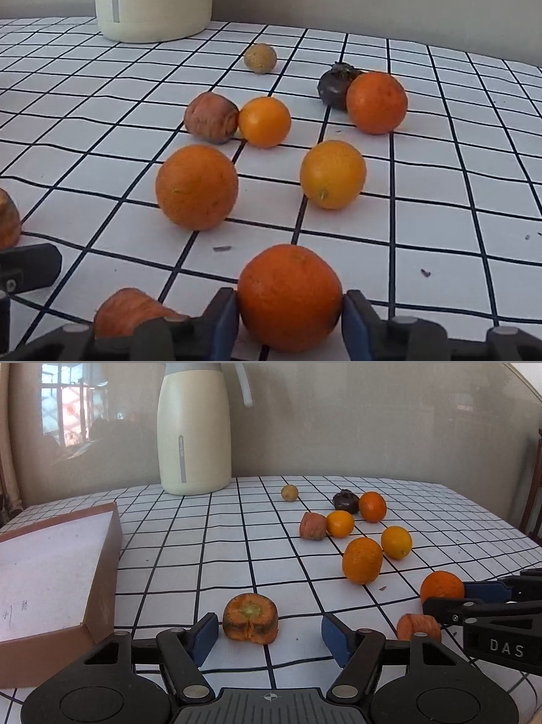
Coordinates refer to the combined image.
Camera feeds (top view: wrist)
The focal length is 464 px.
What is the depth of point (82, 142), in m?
0.291
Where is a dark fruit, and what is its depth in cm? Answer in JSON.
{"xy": [338, 85], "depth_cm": 33.4}
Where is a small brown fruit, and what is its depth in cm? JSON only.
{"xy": [261, 57], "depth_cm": 38.8}
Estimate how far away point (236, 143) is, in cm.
29.9
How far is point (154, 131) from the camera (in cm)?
30.7
